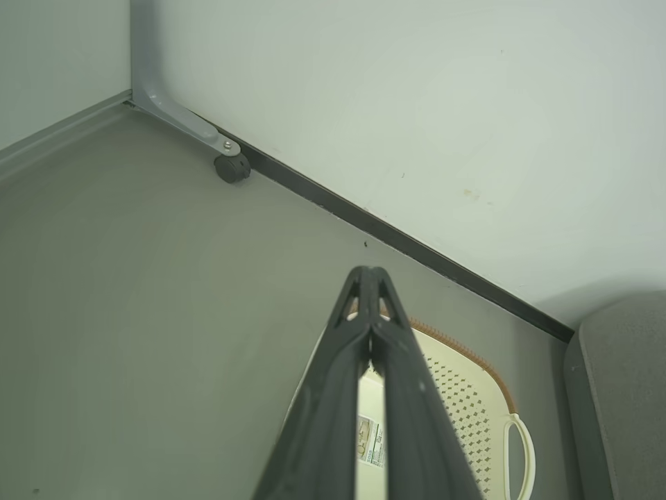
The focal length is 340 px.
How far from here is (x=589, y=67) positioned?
0.427m

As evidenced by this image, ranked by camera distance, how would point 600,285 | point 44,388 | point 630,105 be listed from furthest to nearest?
point 600,285
point 630,105
point 44,388

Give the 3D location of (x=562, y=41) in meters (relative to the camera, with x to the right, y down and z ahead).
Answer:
(0.309, -0.283, 0.421)

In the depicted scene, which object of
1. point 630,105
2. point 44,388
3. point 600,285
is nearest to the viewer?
point 44,388

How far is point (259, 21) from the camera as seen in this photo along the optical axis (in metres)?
0.534

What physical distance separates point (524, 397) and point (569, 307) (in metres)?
0.238

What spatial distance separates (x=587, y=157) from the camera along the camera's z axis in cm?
49.9

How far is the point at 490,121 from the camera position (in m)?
0.515

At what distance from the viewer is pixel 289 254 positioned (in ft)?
2.052

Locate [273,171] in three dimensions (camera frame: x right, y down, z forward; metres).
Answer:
(-0.119, -0.159, 0.706)

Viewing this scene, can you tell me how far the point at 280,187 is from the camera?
0.718 m

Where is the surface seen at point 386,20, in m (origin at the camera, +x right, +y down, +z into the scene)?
(0.077, -0.329, 0.479)

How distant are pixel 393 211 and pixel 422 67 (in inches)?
10.59

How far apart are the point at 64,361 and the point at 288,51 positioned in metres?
0.533

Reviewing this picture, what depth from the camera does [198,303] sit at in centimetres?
51.0

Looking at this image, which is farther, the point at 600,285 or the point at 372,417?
the point at 600,285

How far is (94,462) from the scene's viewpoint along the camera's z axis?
0.361 m

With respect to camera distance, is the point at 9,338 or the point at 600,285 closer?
the point at 9,338

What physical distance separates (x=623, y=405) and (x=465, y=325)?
29.8cm

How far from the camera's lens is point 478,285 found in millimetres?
730

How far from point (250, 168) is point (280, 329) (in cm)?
32.2

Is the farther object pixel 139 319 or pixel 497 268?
pixel 497 268

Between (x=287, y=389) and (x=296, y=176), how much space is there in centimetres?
41.4
